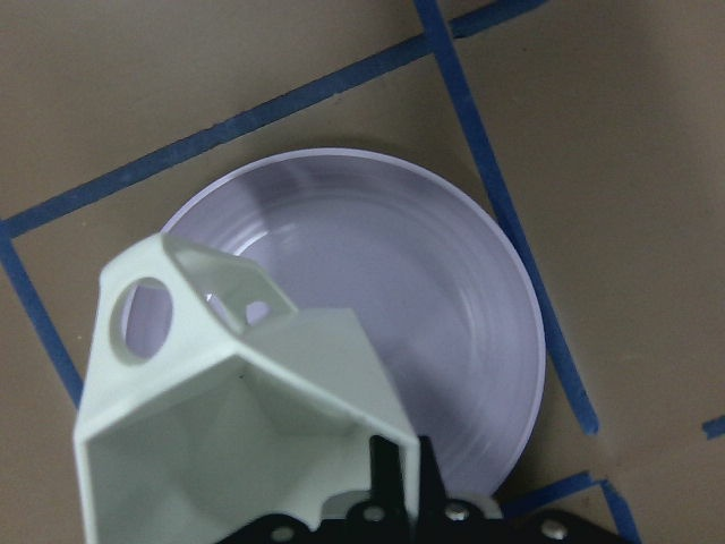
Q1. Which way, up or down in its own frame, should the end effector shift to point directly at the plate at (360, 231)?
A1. Up

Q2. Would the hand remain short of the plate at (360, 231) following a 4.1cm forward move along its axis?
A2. Yep

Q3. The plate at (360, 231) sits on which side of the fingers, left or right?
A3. left

